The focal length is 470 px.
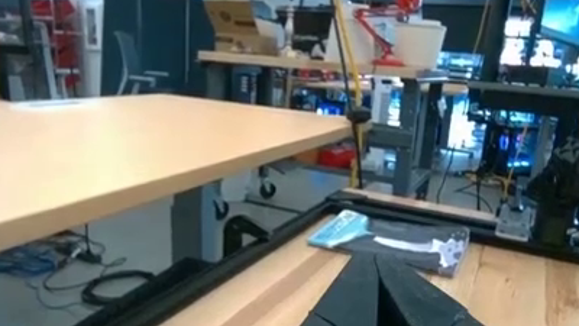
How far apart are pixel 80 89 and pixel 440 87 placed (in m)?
3.02

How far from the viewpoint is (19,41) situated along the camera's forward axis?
2.08m

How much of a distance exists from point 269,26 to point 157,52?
2.995 ft

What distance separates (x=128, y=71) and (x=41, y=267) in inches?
53.47

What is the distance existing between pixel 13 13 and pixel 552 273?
2.22 meters

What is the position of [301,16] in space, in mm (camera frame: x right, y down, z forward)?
(81, -850, 2812)

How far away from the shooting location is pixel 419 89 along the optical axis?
2338 mm

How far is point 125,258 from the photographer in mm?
2298

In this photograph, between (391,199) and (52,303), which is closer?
(391,199)

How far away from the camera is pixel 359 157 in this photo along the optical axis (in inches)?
46.48

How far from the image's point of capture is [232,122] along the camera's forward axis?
1.10 meters

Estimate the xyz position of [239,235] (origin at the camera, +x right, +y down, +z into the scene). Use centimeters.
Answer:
(-7.5, 11.2, 72.3)

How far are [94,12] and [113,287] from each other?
2957mm

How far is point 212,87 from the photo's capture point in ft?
10.25

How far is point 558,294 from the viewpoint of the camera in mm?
558

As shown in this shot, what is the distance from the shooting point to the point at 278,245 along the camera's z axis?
68.5cm

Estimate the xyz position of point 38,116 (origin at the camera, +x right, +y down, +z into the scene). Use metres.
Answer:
(-0.516, -0.093, 1.030)

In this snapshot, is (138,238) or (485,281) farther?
(138,238)

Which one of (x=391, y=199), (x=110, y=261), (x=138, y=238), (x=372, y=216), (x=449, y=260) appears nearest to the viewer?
(x=449, y=260)

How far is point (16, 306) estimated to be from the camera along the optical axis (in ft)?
6.04

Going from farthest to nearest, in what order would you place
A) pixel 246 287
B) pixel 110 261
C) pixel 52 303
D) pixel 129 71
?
1. pixel 129 71
2. pixel 110 261
3. pixel 52 303
4. pixel 246 287

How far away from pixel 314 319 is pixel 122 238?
2.65m

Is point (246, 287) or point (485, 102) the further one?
point (485, 102)
